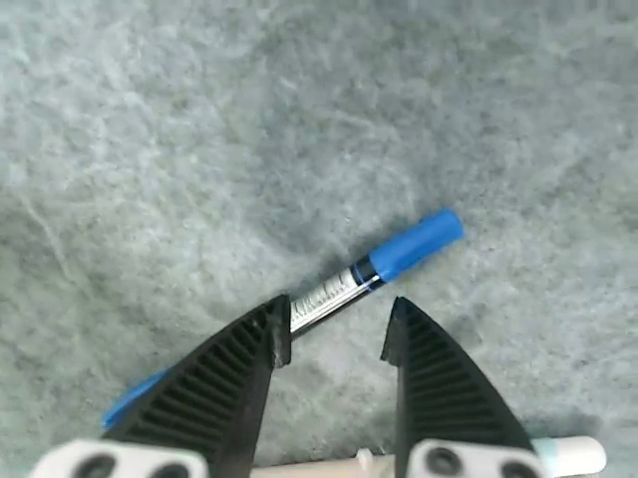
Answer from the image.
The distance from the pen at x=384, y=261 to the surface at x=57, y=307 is one hundred ten millimetres.
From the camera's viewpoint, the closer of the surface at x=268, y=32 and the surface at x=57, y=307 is the surface at x=268, y=32.
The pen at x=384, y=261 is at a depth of one hundred twenty-five millimetres.
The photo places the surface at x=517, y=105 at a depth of one hundred seventeen millimetres.
